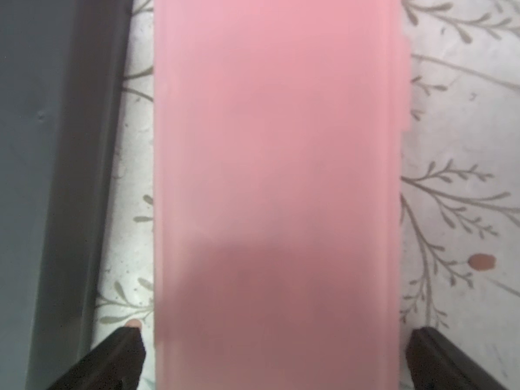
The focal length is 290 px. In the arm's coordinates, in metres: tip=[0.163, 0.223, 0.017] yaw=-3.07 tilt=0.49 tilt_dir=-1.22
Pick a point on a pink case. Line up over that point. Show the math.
Pink case: pixel (283, 67)
Where the gripper would land: (279, 336)
Error right in the image ~ 0.001 m
Error up in the image ~ 0.088 m
Image right, in the arm's axes = (cos(yaw), sin(yaw)) = (cos(-3.07), sin(-3.07)) = (-0.997, -0.072)
Image up, in the arm's axes = (-sin(yaw), cos(yaw)) = (0.072, -0.997)
Move = error right * image right + error up * image up = 0.001 * (-0.997, -0.072) + 0.088 * (0.072, -0.997) = (0.005, -0.088) m
Goal = tip + move = (0.163, 0.223) + (0.005, -0.088) = (0.168, 0.135) m
Distance to move = sqrt(0.005**2 + (-0.088)**2) = 0.088 m
Lined up to begin with (within 0.02 m)? 0.088 >= 0.02, so no
